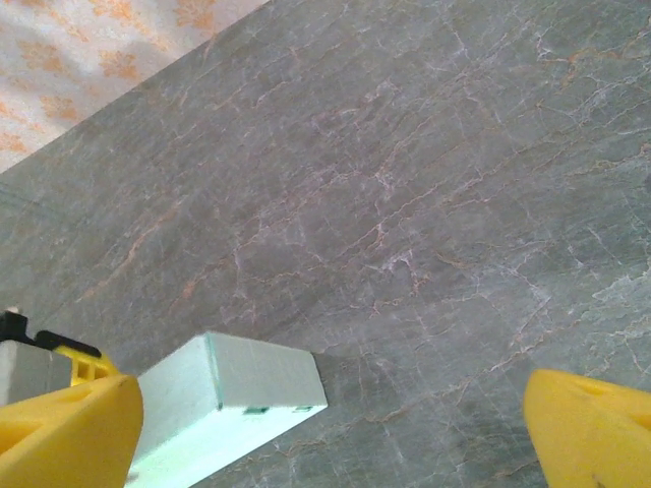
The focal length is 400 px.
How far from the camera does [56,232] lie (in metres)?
0.545

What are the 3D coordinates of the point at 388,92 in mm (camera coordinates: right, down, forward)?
(49, -126, 335)

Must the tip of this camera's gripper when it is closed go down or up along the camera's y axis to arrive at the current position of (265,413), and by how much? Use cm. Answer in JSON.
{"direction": "down", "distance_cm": 6.1}

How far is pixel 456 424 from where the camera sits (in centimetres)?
22.6

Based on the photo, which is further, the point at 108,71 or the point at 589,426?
the point at 108,71

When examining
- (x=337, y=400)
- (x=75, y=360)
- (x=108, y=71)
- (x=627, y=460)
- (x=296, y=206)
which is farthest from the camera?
(x=108, y=71)

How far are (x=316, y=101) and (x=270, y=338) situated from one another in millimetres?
220

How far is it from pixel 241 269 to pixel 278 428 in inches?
5.47

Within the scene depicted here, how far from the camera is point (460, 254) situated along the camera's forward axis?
0.258 metres

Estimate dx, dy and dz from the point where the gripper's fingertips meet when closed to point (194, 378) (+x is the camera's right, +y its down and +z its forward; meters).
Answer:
(-0.067, 0.034, 0.104)

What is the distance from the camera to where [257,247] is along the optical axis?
13.73 inches

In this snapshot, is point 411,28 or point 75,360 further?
point 411,28

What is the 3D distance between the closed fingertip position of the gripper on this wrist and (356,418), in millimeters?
181

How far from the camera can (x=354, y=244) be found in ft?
0.987

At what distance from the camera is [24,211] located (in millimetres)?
620

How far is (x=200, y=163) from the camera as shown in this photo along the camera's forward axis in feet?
1.418

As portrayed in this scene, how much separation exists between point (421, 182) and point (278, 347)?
154mm

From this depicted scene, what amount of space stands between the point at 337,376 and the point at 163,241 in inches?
9.85

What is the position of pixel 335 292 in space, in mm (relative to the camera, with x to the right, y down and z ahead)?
(4, 38, 295)

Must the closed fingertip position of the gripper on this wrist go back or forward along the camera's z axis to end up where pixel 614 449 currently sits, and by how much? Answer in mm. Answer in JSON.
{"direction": "back", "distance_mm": 28}

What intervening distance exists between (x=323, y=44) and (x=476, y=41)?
0.156 metres

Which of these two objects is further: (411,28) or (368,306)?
(411,28)

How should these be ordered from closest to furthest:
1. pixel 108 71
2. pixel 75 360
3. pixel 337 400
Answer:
pixel 75 360 < pixel 337 400 < pixel 108 71

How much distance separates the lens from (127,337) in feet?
1.296

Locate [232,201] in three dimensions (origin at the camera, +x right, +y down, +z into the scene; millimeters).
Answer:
(-94, -38, 385)

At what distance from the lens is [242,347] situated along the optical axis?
22.2cm

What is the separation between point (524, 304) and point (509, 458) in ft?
0.272
